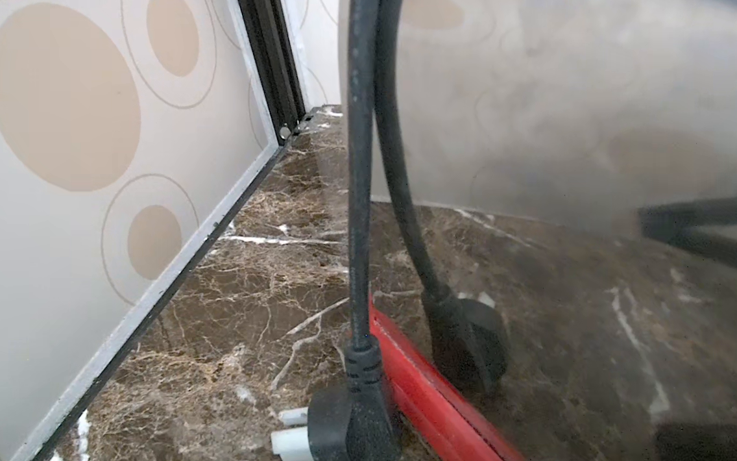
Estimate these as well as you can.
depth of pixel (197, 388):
22.1 cm
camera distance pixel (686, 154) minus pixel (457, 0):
-3.1 cm
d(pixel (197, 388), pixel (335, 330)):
8.0 cm
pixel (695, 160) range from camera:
6.6 cm
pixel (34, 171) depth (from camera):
26.1 cm
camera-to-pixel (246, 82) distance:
45.8 cm
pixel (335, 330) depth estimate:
24.1 cm
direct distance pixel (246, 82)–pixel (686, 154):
44.6 cm
